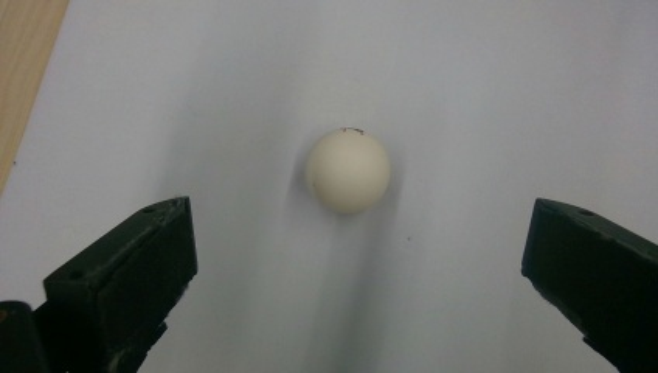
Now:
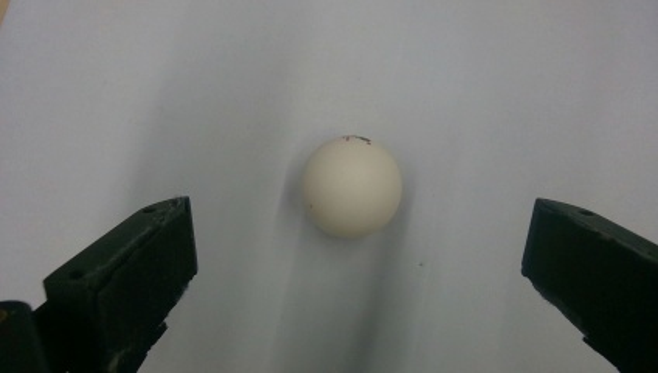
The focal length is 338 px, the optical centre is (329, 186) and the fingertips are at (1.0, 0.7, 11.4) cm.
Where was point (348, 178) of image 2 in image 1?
[343, 162]
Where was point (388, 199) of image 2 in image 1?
[377, 182]
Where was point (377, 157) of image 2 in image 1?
[369, 146]
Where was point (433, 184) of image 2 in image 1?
[421, 171]
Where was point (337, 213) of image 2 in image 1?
[333, 193]
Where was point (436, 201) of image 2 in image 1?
[423, 185]
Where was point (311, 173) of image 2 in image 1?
[312, 161]
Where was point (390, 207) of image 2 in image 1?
[379, 188]
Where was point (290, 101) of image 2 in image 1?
[298, 100]
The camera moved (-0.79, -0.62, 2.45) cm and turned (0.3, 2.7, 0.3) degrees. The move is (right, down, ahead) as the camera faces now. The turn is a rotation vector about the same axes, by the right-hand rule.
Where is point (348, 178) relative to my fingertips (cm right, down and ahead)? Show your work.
Same point in image 1: (343, 162)
Lens distortion: small
With the camera's turn undone = (343, 162) rotated by (-0.3, -2.7, -0.3) degrees = (327, 164)
Parallax in x = 327 − 348 = -21 px
Pixels from centre = 327 − 329 = -2 px
Depth = (focal length × move right − pixels from centre × move ahead) ÷ parallax = (338 × (-0.79) − (-2) × 2.45) ÷ (-21) = (-267.02 − (-4.9)) ÷ (-21) = -262.12 ÷ (-21) = 12.5 cm
Right of the camera = (x − centre x) × depth ÷ focal length = (348 − 329) × 12.5 ÷ 338 = 0.7 cm
Down from the camera = (y − centre y) × depth ÷ focal length = (178 − 186) × 12.5 ÷ 338 = -0.3 cm
From the fingertips = (right, down, depth) − fingertips = (0.7, -0.3, 12.5) − (1.0, 0.7, 11.4) = (-0.3, -1.0, 1.1) cm
Between the fingers? maybe
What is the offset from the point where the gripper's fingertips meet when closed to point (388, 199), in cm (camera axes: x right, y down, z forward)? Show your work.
Same point in image 1: (377, 182)
Lens distortion: small
With the camera's turn undone = (377, 182) rotated by (-0.3, -2.7, -0.3) degrees = (361, 184)
Parallax in x = 361 − 388 = -27 px
Pixels from centre = 361 − 329 = 32 px
Depth = (focal length × move right − pixels from centre × move ahead) ÷ parallax = (338 × (-0.79) − 32 × 2.45) ÷ (-27) = (-267.02 − 78.4) ÷ (-27) = -345.42 ÷ (-27) = 12.8 cm
Right of the camera = (x − centre x) × depth ÷ focal length = (388 − 329) × 12.8 ÷ 338 = 2.2 cm
Down from the camera = (y − centre y) × depth ÷ focal length = (199 − 186) × 12.8 ÷ 338 = 0.5 cm
From the fingertips = (right, down, depth) − fingertips = (2.2, 0.5, 12.8) − (1.0, 0.7, 11.4) = (1.2, -0.2, 1.4) cm
Between the fingers? maybe
